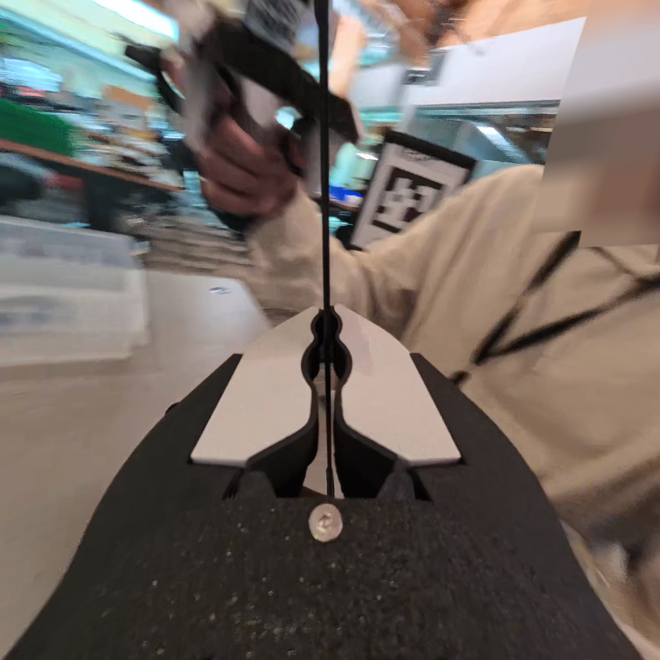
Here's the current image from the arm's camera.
Comparing the spot at (219,48) with the spot at (7,92), the object at greater depth is the spot at (7,92).
The estimated distance from the spot at (586,367) to the thin flat black plate at (324,214) is 35.0cm.
The spot at (7,92) and the spot at (3,598) sit about 398.0cm from each other.
Going straight from the spot at (219,48) to the spot at (517,128) covers 489.5cm.
